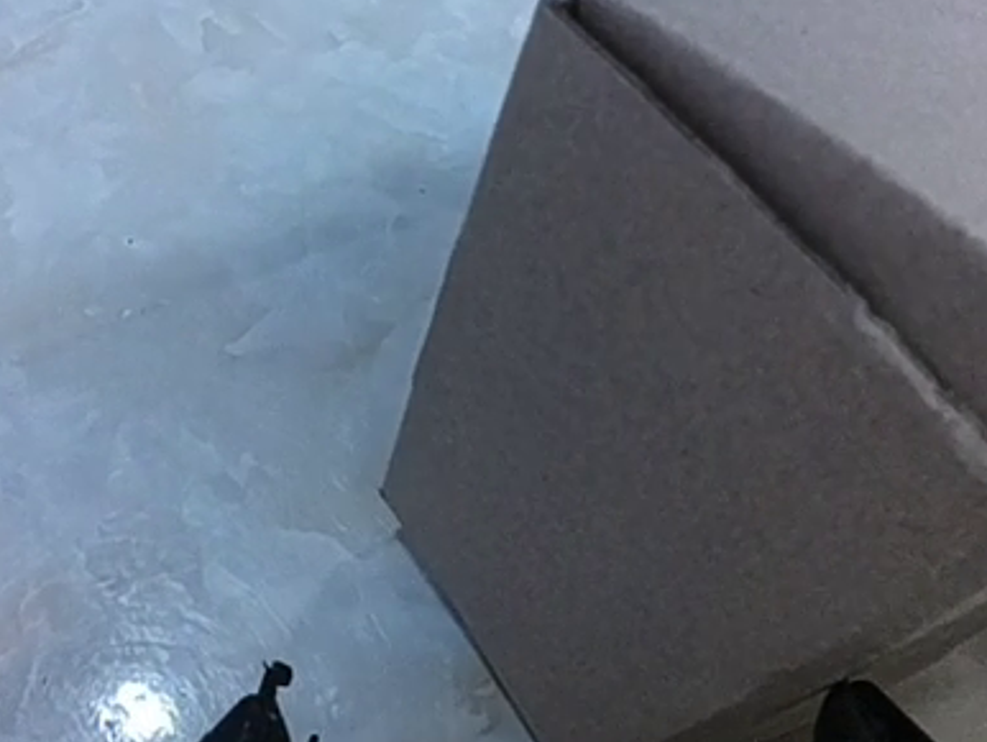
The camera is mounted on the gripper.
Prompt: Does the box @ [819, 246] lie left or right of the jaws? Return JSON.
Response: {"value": "right"}

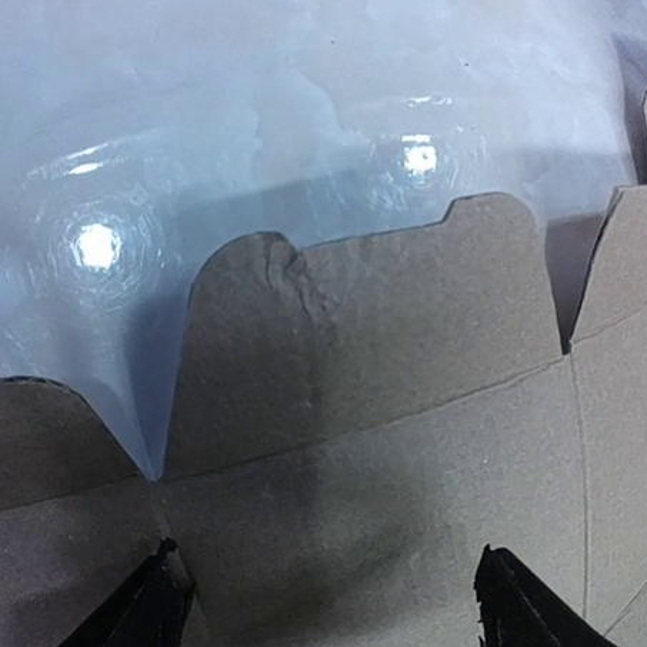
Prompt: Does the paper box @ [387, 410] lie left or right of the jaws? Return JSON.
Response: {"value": "right"}

